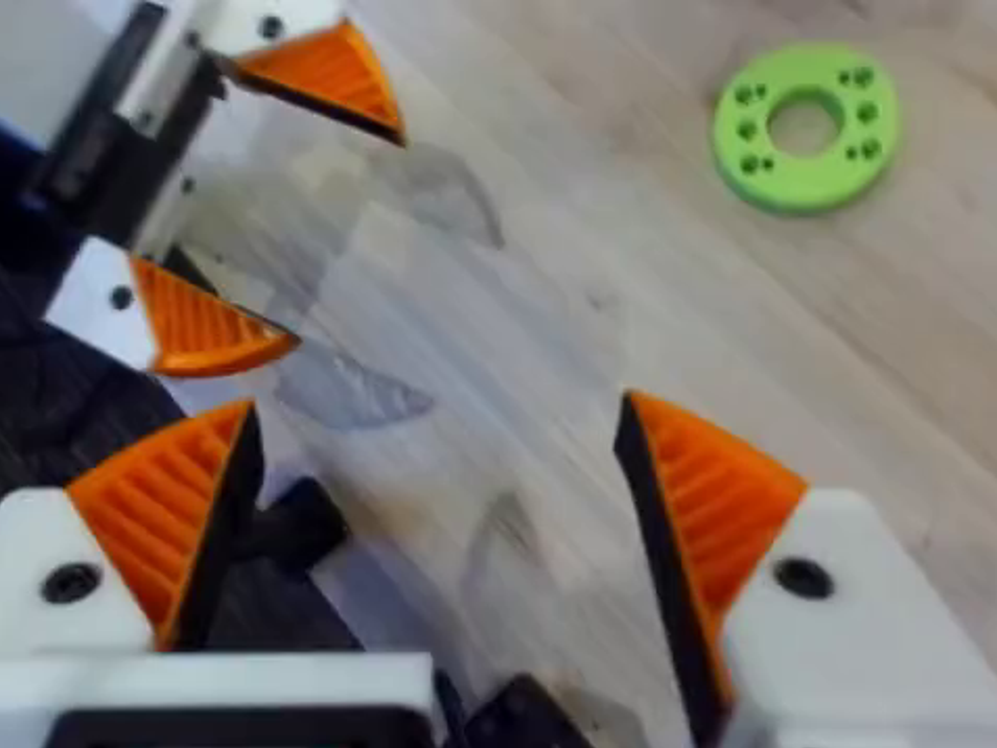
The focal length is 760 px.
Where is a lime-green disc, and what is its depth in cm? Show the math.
Pixel: (793, 184)
Edges: (806, 44), (806, 212)
Size in the image = 212 − 44 = 168 px
Actual size ≈ 9.1 cm
Distance from the camera = focal length × actual size / size in the image = 760 × 9.1 / 168 = 41.2 cm
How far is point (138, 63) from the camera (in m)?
0.315
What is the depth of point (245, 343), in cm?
30.1
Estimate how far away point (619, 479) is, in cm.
42.8
